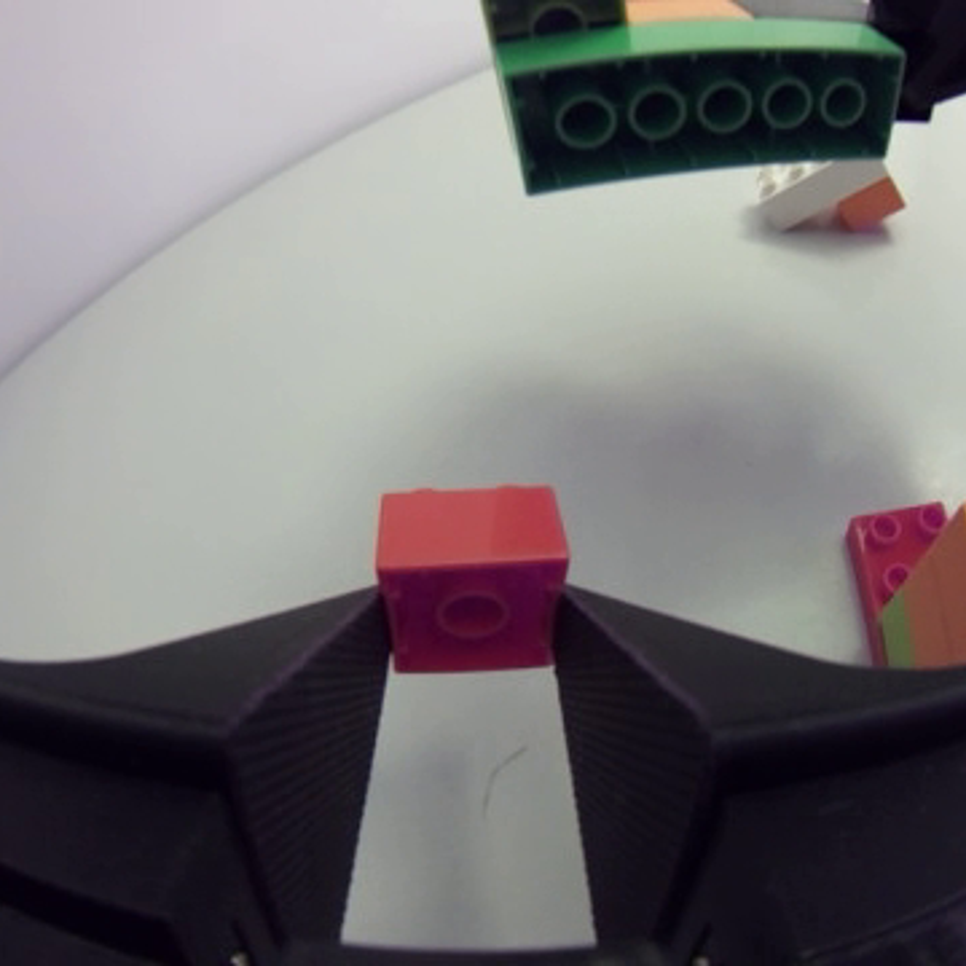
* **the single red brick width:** 32 mm
